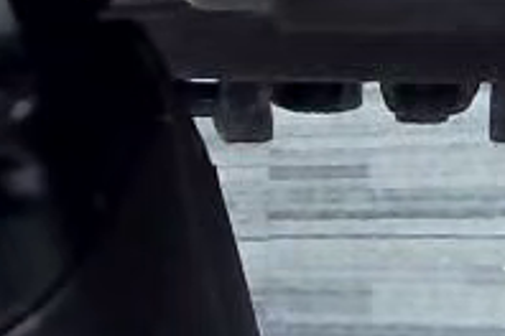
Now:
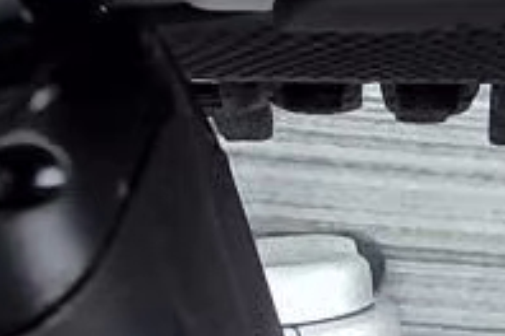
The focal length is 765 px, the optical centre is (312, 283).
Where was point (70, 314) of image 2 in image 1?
moved
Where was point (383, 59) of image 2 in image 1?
on the gripper
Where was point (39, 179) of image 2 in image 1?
moved
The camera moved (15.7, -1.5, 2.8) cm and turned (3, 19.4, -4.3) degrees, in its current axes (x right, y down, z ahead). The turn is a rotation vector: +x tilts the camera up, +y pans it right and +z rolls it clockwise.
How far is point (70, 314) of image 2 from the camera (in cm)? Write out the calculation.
In image 1: it moved, so can't triangulate
Estimated depth ≈ 5.2 cm
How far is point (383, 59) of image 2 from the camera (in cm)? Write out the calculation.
In image 1: it moves with the camera, so can't triangulate
Estimated depth ≈ 7.9 cm
